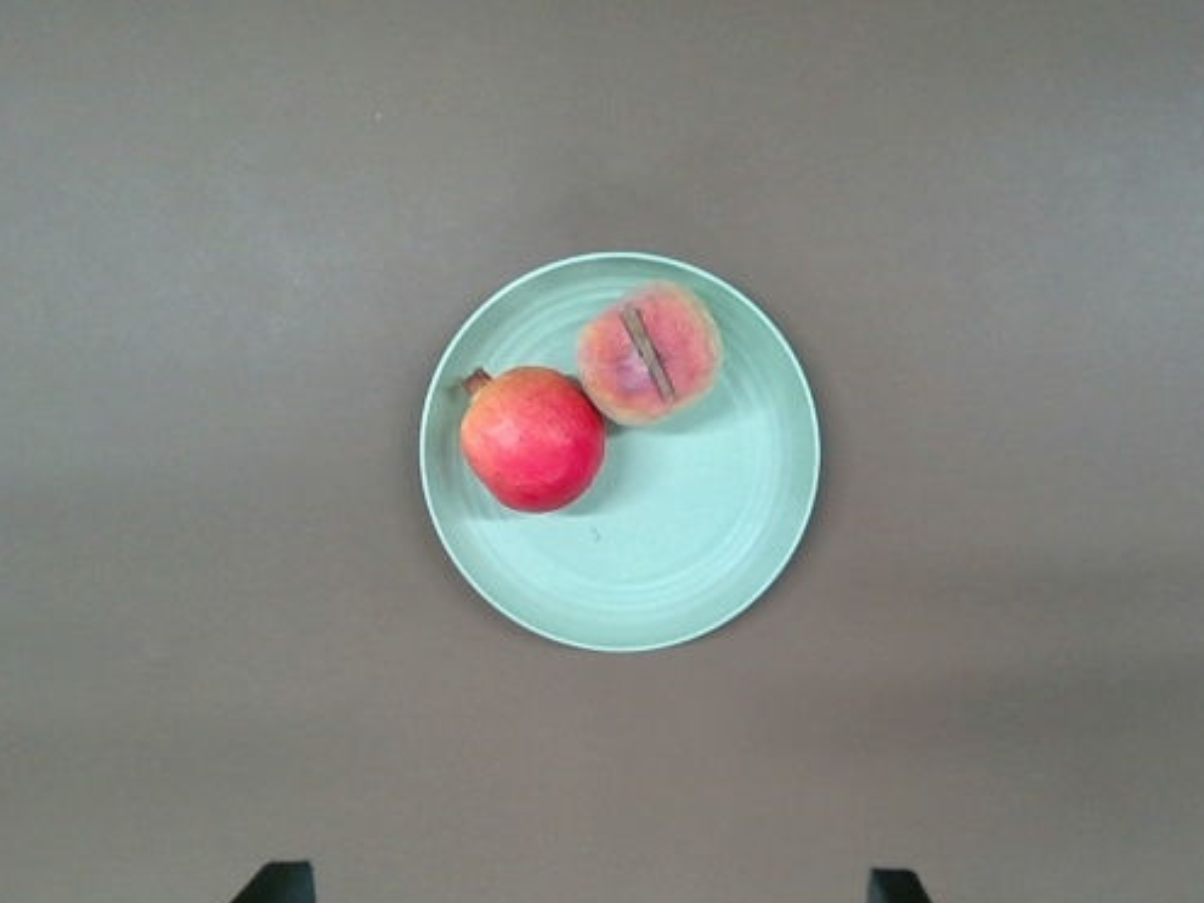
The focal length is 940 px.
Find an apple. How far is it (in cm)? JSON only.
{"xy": [530, 438], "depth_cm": 48.0}
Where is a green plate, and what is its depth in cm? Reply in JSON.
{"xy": [680, 547], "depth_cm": 56.2}
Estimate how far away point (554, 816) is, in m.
0.59
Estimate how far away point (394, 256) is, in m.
0.54
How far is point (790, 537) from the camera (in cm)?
54.0
